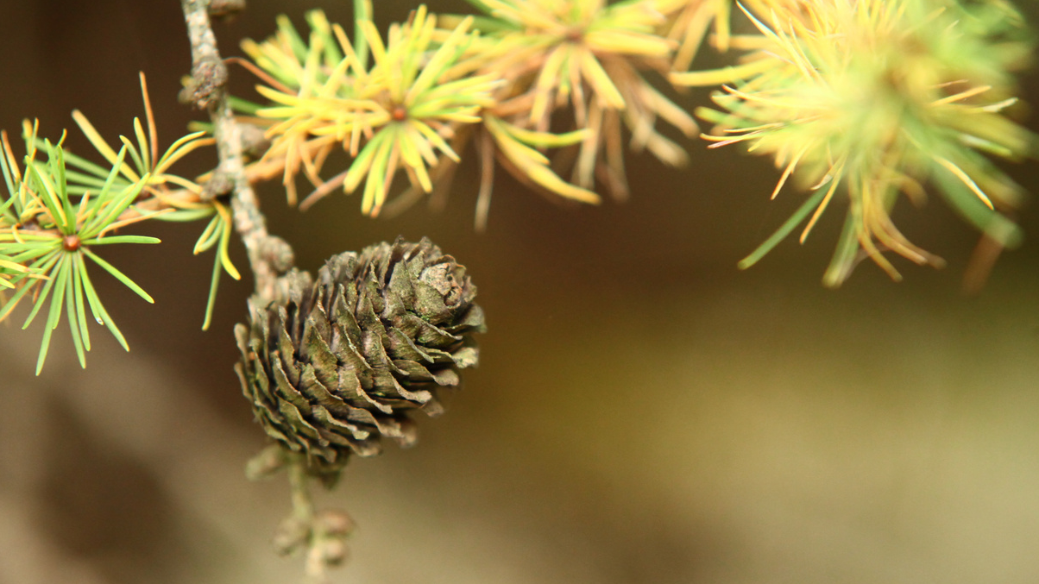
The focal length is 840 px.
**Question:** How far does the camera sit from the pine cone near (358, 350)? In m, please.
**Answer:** Around 0.097 m.

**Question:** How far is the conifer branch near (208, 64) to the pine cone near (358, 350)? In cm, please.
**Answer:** Estimated: 3.8 cm.

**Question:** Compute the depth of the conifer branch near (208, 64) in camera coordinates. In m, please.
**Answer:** It's roughly 0.099 m from the lens.

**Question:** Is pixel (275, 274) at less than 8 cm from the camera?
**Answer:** no

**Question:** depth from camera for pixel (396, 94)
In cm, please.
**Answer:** 10.4 cm, roughly.

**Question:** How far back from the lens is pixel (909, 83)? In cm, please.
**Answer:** 9.4 cm.

